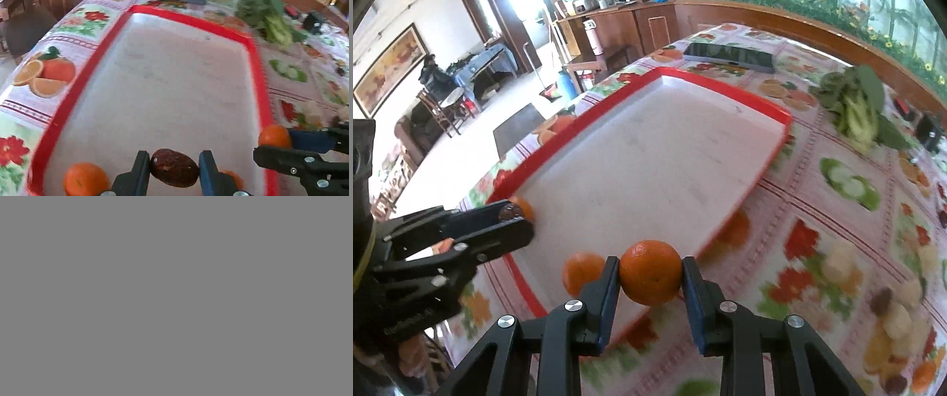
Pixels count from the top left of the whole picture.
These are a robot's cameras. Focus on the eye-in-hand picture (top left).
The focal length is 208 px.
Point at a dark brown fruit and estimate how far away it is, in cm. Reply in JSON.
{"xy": [174, 167], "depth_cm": 11.0}
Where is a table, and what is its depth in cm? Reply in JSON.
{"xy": [17, 127], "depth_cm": 16.3}
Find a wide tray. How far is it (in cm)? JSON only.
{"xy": [187, 96], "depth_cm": 23.8}
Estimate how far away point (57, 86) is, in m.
0.20
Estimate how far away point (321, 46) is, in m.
0.45
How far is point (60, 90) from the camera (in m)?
0.20
